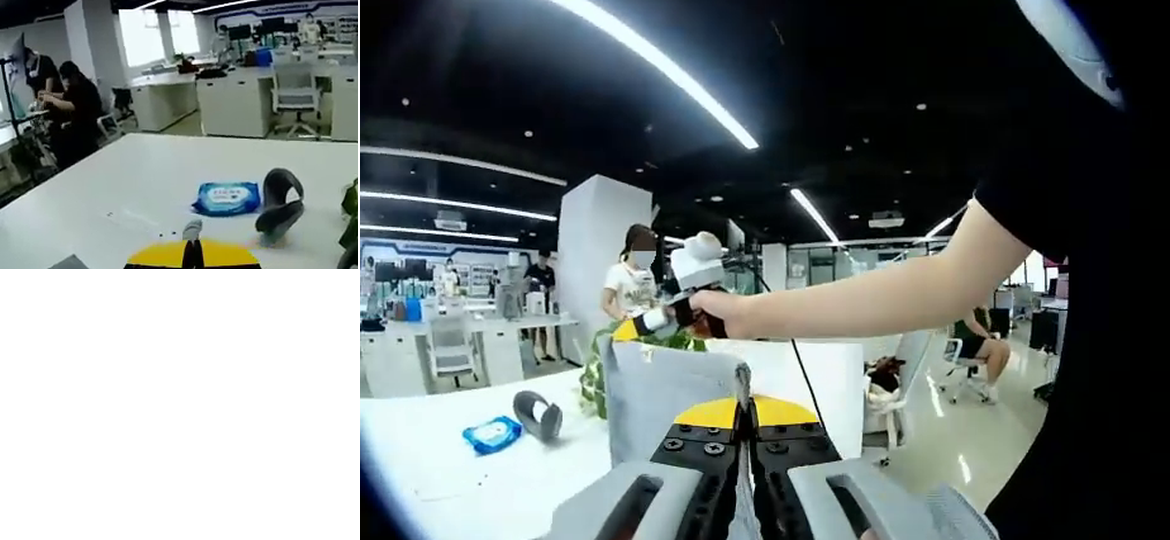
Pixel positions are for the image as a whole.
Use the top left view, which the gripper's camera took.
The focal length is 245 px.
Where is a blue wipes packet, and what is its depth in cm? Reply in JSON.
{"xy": [225, 198], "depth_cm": 62.2}
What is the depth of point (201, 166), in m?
0.860
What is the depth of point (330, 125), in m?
2.581
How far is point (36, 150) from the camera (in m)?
2.181
